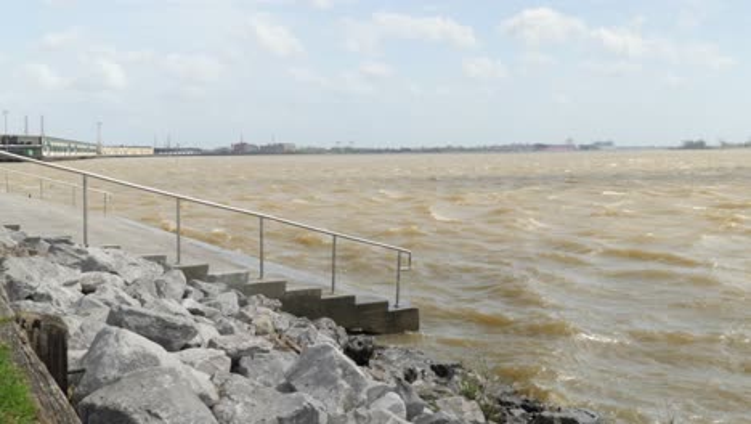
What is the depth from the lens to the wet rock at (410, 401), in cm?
686.5
